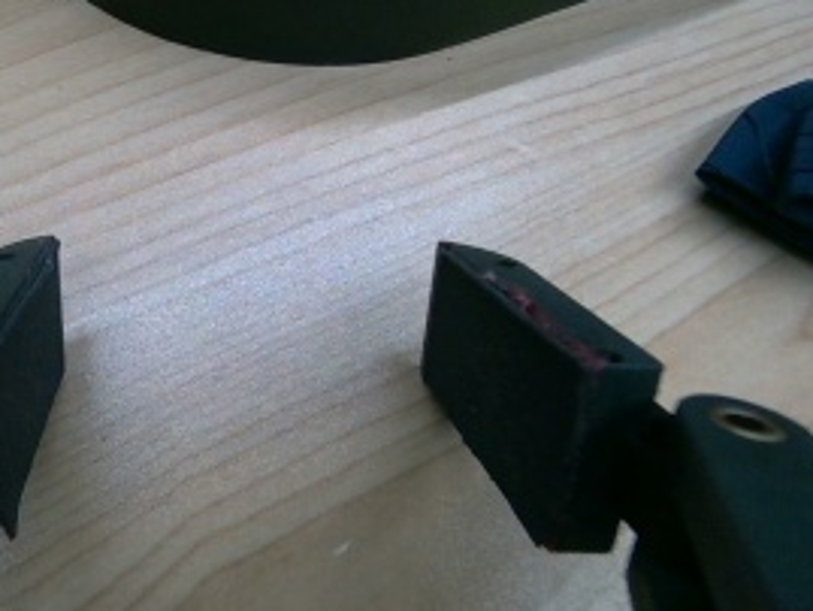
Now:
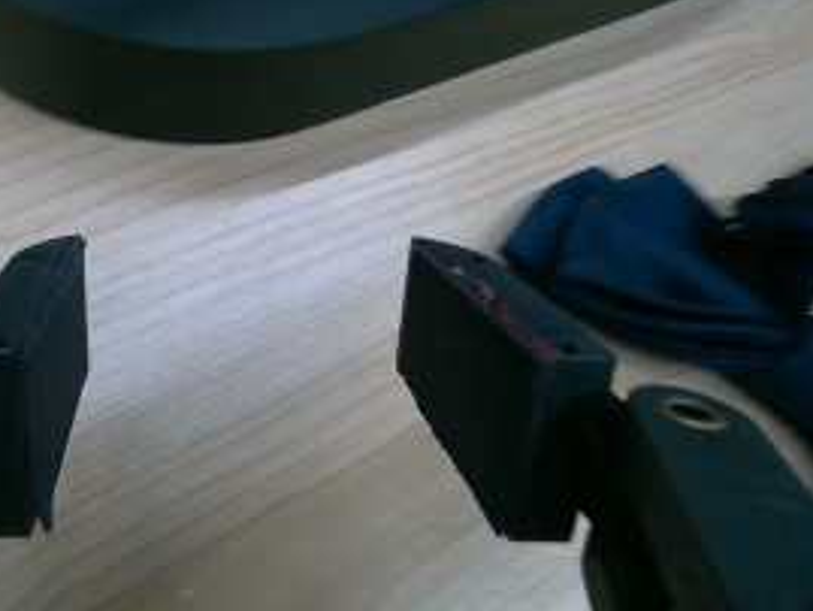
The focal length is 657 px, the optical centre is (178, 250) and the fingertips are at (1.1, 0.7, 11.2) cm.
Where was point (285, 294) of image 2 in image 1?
[437, 223]
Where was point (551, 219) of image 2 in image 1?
[767, 133]
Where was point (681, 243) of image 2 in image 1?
out of view
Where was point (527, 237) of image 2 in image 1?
[731, 156]
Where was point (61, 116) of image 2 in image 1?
[174, 40]
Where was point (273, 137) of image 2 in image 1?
[411, 57]
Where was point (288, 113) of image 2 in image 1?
[425, 30]
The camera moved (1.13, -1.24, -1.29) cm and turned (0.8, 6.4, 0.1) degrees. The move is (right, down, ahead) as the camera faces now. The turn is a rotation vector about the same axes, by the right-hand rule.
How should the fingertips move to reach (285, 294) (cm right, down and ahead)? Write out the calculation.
In image 1: (437, 223)
Lens distortion: small
Without the rotation = (437, 223) rotated by (-0.8, -6.4, -0.1) degrees = (355, 233)
Shift in x = 355 - 285 = 70 px
Pixels from centre = 355 - 178 = 177 px
Depth = (focal length * move right - pixels from centre * move ahead) / shift = (657 * 1.13 - 177 * (-1.29)) / 70 = (742.41 - (-228.33)) / 70 = 970.74 / 70 = 13.9 cm
Right of the camera = (x - centre x) * depth / focal length = (285 - 178) * 13.9 / 657 = 2.3 cm
Down from the camera = (y - centre y) * depth / focal length = (294 - 250) * 13.9 / 657 = 0.9 cm
Offset = (right, down, depth) - fingertips = (2.3, 0.9, 13.9) - (1.1, 0.7, 11.2) = (1.2, 0.2, 2.7) cm
Would the fingertips close on that exact spot? no
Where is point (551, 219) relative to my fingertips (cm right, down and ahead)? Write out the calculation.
In image 1: (767, 133)
Lens distortion: small
Without the rotation = (767, 133) rotated by (-0.8, -6.4, -0.1) degrees = (645, 151)
Shift in x = 645 - 551 = 94 px
Pixels from centre = 645 - 178 = 467 px
Depth = (focal length * move right - pixels from centre * move ahead) / shift = (657 * 1.13 - 467 * (-1.29)) / 94 = (742.41 - (-602.43)) / 94 = 1344.84 / 94 = 14.3 cm
Right of the camera = (x - centre x) * depth / focal length = (551 - 178) * 14.3 / 657 = 8.1 cm
Down from the camera = (y - centre y) * depth / focal length = (219 - 250) * 14.3 / 657 = -0.7 cm
Offset = (right, down, depth) - fingertips = (8.1, -0.7, 14.3) - (1.1, 0.7, 11.2) = (7.0, -1.4, 3.1) cm
Would the fingertips close on that exact spot? no
